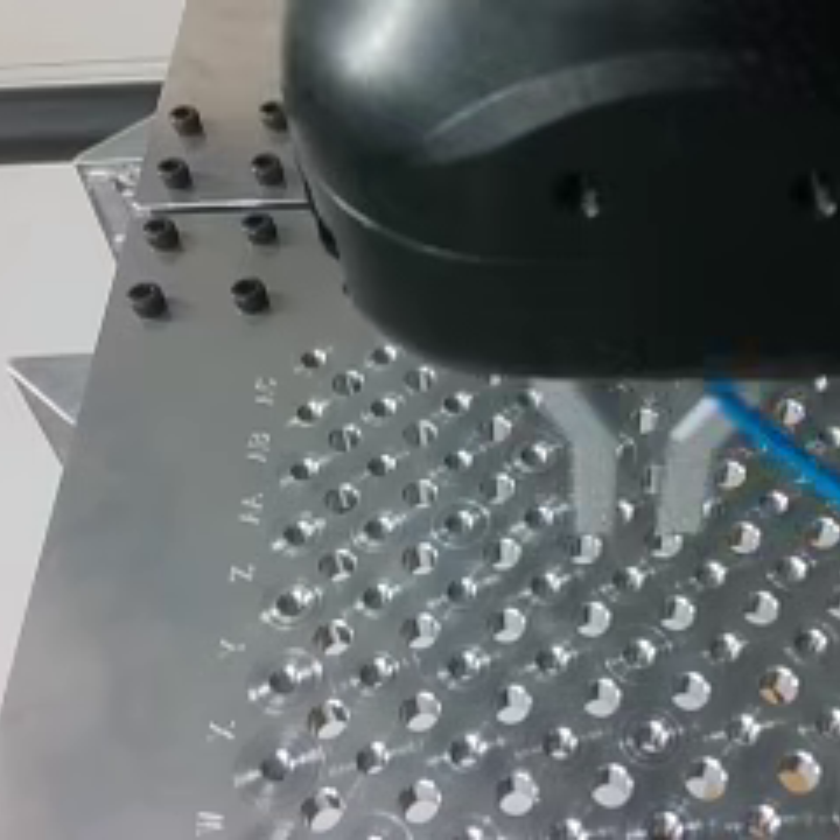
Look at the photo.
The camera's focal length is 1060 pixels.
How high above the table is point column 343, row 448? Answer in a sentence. It's 0.0 centimeters up.
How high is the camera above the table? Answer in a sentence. It's 21.8 centimeters up.
